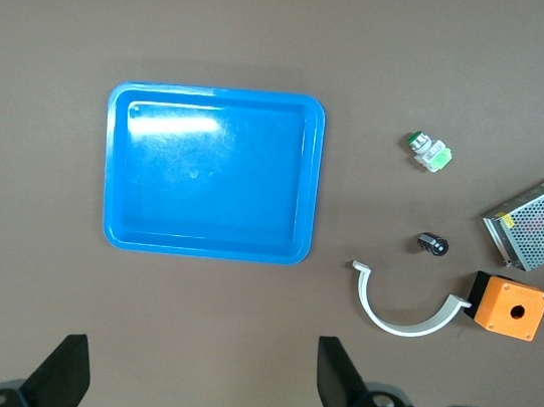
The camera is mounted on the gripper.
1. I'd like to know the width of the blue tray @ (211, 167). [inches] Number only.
13.1
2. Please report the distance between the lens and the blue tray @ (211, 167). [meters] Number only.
0.630
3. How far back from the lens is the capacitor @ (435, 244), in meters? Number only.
0.585
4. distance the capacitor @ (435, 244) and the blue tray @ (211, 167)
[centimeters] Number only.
36.4
